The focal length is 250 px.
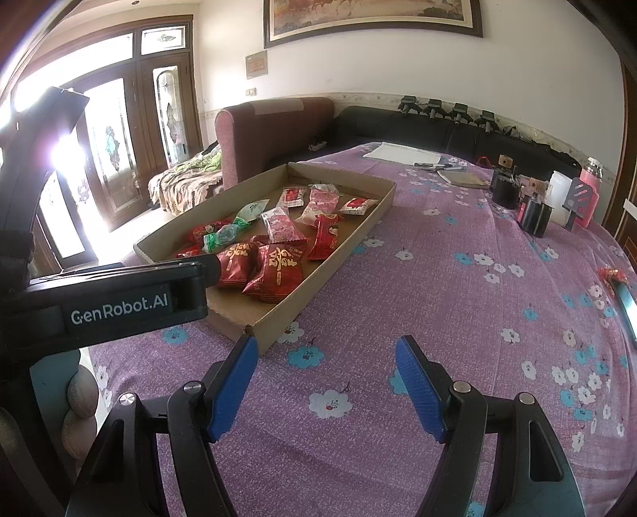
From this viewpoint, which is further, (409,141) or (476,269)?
(409,141)

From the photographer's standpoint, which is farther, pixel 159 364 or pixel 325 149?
pixel 325 149

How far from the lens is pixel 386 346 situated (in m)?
0.17

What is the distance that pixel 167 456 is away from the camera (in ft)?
0.32

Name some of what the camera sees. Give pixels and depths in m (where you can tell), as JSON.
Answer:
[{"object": "pink bottle", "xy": [591, 173]}, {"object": "white container", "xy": [561, 191]}, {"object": "shallow cardboard tray", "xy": [319, 275], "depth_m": 0.190}, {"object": "table stand black cups", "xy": [535, 216]}]

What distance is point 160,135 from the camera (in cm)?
216.5

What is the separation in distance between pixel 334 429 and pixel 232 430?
0.202 feet

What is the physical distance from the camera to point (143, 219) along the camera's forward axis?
84.48 inches

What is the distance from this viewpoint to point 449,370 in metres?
0.15

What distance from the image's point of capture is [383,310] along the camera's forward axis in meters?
0.20

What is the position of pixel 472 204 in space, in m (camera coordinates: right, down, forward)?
(0.262, -0.122, 0.366)

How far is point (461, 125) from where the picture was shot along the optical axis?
3.780 feet

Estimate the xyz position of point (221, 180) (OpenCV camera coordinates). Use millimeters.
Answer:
(-717, -643, 1505)

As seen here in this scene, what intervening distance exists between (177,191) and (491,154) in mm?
2349

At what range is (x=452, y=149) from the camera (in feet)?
3.93

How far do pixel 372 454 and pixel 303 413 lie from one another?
0.05m

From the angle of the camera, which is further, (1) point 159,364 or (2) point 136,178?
(2) point 136,178

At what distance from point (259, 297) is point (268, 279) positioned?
17mm
